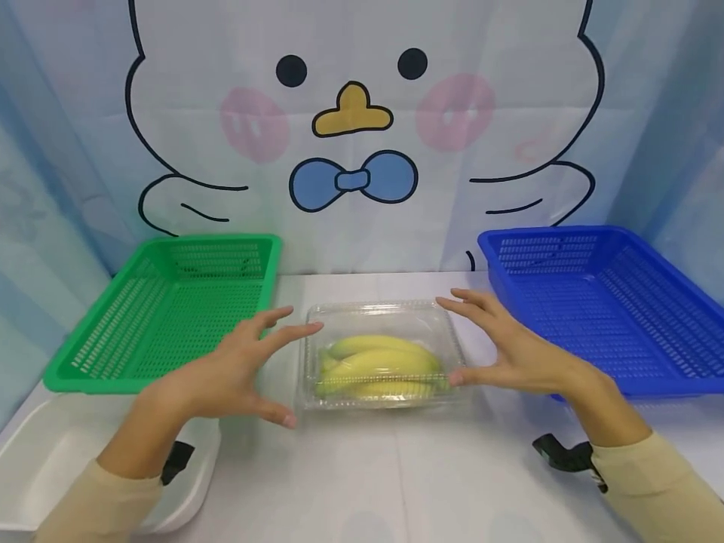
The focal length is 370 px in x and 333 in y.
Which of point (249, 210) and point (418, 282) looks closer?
point (249, 210)

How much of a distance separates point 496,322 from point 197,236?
1.735ft

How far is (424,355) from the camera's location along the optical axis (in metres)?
0.539

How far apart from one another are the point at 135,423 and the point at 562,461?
43.0 cm

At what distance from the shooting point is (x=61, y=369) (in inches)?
17.39

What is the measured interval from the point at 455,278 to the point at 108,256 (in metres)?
0.686

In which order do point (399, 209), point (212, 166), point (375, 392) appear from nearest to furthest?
1. point (375, 392)
2. point (212, 166)
3. point (399, 209)

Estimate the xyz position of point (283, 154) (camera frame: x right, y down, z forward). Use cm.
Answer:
(-12.3, -20.0, 56.1)

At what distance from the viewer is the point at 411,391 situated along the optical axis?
50.7cm

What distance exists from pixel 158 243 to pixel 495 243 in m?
0.617

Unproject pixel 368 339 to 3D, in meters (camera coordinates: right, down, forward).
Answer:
(0.009, 0.112, 0.545)

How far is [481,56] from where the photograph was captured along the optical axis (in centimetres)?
51.3

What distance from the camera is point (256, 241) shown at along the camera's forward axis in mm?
663

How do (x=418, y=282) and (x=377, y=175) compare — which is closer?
(x=377, y=175)

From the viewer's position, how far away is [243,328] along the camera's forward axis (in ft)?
1.373

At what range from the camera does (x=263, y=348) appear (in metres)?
0.390

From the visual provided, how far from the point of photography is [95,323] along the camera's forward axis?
1.664ft

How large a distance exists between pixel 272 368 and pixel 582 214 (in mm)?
609

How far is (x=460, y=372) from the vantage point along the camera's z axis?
42.7cm

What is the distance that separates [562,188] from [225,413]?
641 mm

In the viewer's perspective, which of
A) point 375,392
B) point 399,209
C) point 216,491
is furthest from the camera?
point 399,209

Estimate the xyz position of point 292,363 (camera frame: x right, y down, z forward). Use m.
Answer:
(-0.108, 0.158, 0.562)

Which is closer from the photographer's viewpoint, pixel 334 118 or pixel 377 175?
pixel 334 118
